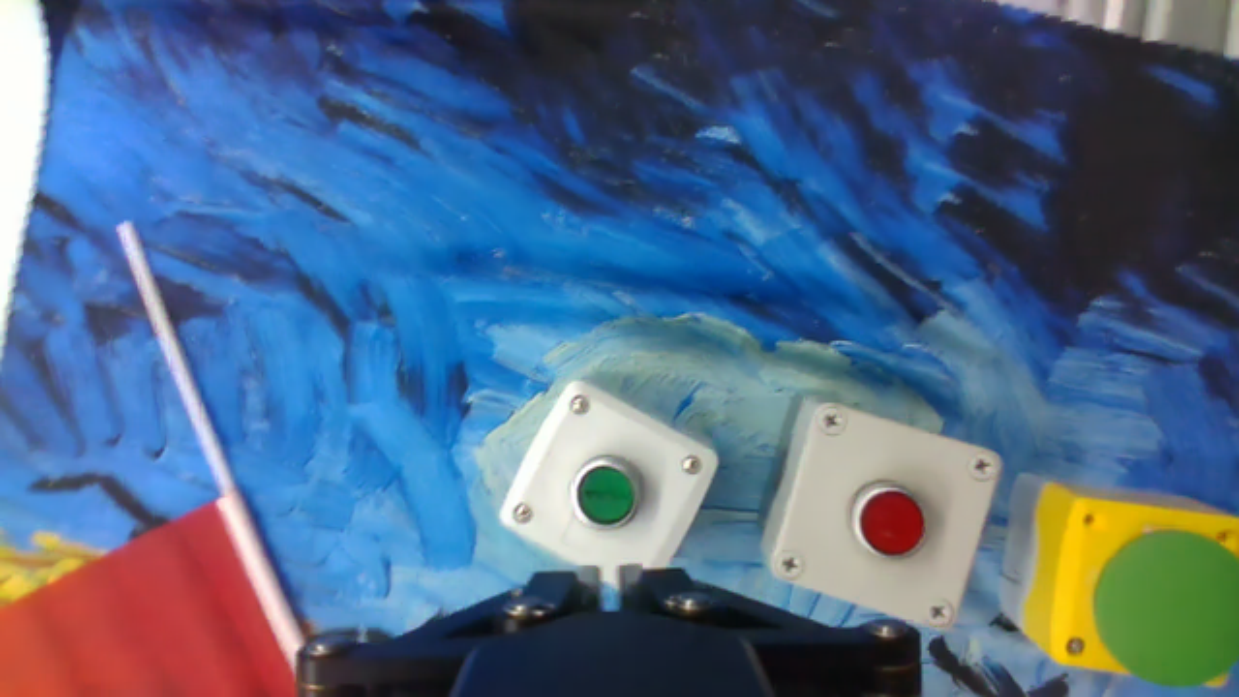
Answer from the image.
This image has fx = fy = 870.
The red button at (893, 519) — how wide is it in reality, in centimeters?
The red button at (893, 519): about 2.4 cm.
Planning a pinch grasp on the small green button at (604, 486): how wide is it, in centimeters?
I'd put it at 2.3 cm.
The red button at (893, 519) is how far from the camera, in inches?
I'd estimate 12.8 in.
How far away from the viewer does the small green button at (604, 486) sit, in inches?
Around 13.5 in.
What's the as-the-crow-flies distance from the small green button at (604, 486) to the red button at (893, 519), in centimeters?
They're about 10.9 cm apart.
